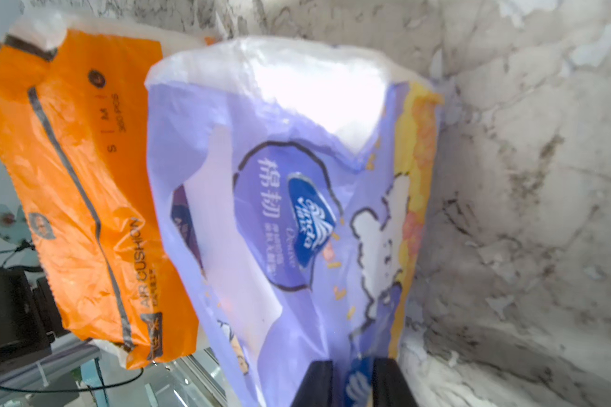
- Tracing a straight line with your finger from the bright orange pack at [65, 93] toward the lilac pack at [293, 130], do you move right or left?
- right
- Measured horizontally, which is nearer the left border of the photo: the lilac pack at [293, 130] or the bright orange pack at [65, 93]?
- the bright orange pack
